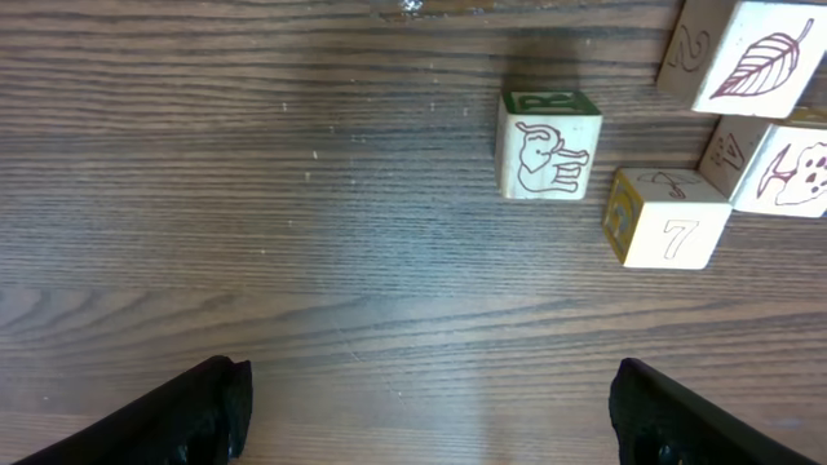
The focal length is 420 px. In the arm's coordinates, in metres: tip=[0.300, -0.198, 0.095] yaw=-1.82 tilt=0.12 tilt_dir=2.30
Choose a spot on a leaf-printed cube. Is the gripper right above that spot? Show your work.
Leaf-printed cube: at (744, 52)
Spot straight below the gripper: (429, 186)
Gap right in the image: about 0.089 m
Gap up in the image: about 0.062 m
Image right, in the arm's axes = (cos(yaw), sin(yaw)) = (cos(-1.82), sin(-1.82)) = (-0.247, -0.969)
Image up, in the arm's axes = (-sin(yaw), cos(yaw)) = (0.969, -0.247)
Move = gap right * image right + gap up * image up = 0.089 * (-0.247, -0.969) + 0.062 * (0.969, -0.247) = (0.038, -0.102) m
Goal = tip + move = (0.300, -0.198) + (0.038, -0.102) = (0.338, -0.300) m
Distance to move = sqrt(0.038^2 + (-0.102)^2) = 0.109 m
Lined up (within 0.02 m)? 0.109 >= 0.02, so no
